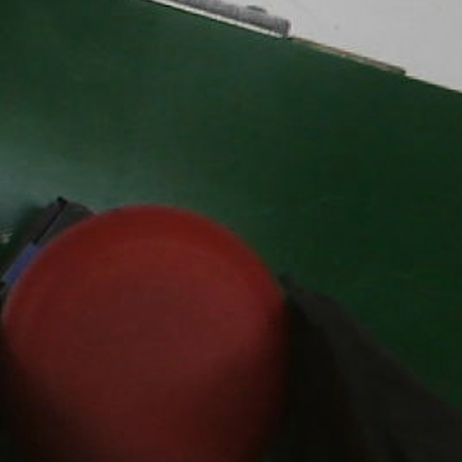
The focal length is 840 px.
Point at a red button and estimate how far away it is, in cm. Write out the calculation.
Position in the image: (143, 323)
Edge pixels: (5, 372), (284, 356)
Apparent size = √((284 - 5)² + (372 - 356)²) = 279 px
True size ≈ 3.8 cm
Depth = focal length × true size / apparent size = 840 × 3.8 / 279 = 11.4 cm
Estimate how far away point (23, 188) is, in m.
0.191
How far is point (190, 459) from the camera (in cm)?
10.8
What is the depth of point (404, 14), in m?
0.294
